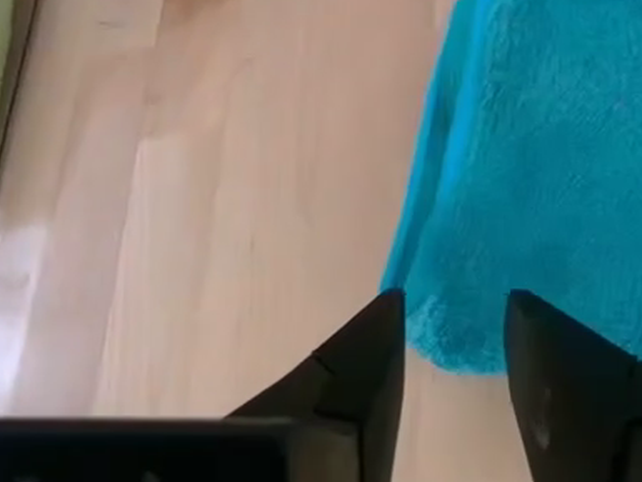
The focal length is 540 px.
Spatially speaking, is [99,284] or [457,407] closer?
[457,407]

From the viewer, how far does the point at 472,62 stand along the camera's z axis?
16.2cm

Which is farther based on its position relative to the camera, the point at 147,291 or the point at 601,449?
the point at 147,291

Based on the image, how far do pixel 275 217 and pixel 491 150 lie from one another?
91mm

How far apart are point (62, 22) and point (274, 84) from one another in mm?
152

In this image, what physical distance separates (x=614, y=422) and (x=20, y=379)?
26.6 cm

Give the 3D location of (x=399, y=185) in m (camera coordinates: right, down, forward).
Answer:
(0.029, -0.020, 0.192)

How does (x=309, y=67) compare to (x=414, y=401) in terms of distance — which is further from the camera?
(x=309, y=67)

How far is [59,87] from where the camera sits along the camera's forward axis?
298 mm

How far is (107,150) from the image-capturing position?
270mm

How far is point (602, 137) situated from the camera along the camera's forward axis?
14.8 cm

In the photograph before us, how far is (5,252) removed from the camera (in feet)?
0.944

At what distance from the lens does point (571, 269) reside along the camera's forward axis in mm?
143

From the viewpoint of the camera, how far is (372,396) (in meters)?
0.064

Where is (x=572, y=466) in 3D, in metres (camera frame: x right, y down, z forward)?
(0.034, 0.031, 0.070)

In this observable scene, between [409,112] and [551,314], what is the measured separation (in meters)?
0.125

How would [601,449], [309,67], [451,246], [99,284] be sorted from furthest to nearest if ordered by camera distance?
[99,284] → [309,67] → [451,246] → [601,449]

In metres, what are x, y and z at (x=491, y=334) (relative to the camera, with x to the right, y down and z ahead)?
(0.048, 0.027, 0.148)

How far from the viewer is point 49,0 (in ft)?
1.055

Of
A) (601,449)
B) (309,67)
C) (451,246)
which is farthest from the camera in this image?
(309,67)

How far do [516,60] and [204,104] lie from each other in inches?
5.58

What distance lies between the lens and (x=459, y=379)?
16.7 centimetres
